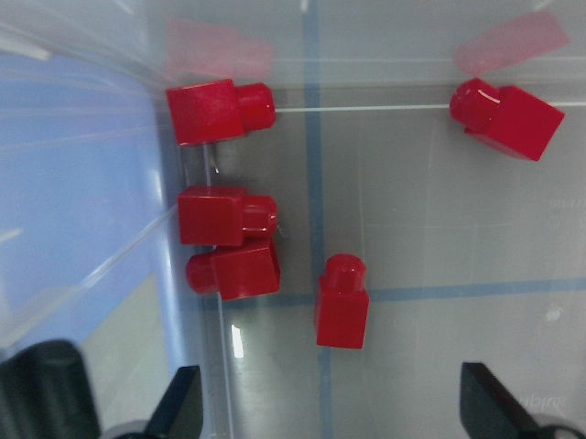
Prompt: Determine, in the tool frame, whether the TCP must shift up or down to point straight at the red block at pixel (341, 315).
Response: Down.

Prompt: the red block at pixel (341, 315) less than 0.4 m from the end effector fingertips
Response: Yes.

